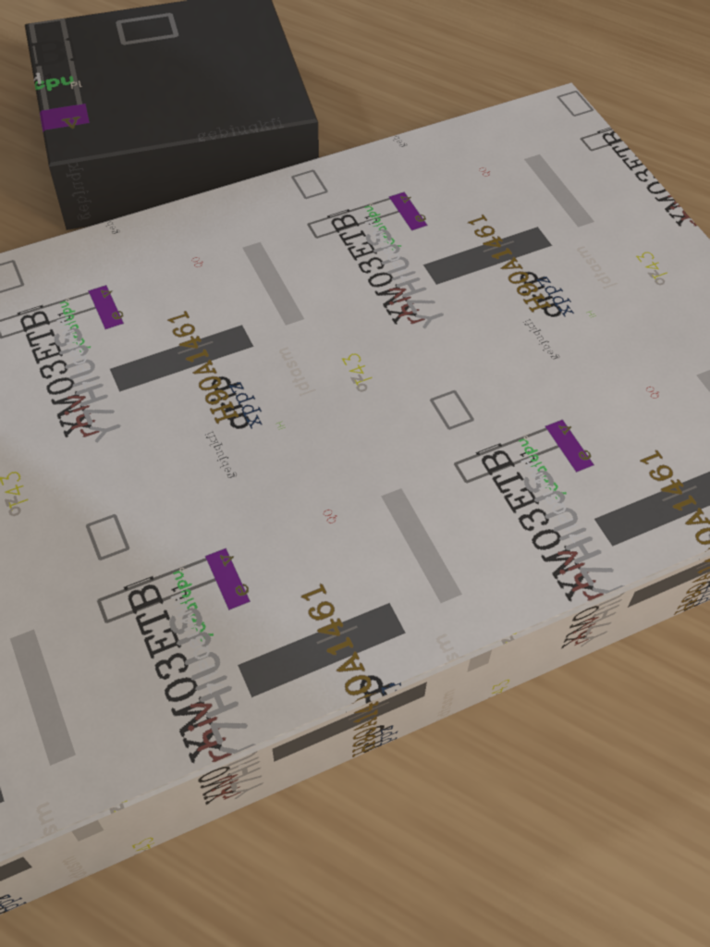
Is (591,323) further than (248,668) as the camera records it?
Yes

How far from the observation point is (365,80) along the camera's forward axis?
404 millimetres

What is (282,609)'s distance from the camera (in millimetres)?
251

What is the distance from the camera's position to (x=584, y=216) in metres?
0.32

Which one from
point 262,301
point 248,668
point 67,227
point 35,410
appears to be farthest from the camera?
point 67,227

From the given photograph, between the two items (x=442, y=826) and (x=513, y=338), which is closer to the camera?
(x=442, y=826)

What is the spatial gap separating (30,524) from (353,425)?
81 mm

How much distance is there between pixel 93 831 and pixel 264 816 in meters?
0.04

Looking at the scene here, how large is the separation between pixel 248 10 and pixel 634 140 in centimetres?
14.0

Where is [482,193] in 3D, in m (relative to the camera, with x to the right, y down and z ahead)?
(0.037, -0.082, 0.326)

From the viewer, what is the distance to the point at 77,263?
0.31 m

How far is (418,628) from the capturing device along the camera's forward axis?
0.25m

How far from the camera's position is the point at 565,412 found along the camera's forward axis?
0.28 metres

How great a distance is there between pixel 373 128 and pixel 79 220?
0.354 ft

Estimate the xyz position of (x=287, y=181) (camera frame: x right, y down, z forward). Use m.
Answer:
(-0.020, -0.086, 0.328)

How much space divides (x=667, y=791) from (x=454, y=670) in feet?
0.20

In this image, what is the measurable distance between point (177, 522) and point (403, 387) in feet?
0.22

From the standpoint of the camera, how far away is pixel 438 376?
28.8cm

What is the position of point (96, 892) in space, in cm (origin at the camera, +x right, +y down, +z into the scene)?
(-5.7, 9.3, 24.7)

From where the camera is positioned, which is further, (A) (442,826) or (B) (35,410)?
(B) (35,410)

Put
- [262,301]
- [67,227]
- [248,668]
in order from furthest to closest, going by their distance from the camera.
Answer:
[67,227], [262,301], [248,668]

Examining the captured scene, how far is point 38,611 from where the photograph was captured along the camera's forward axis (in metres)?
0.25

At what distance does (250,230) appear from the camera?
0.32 m
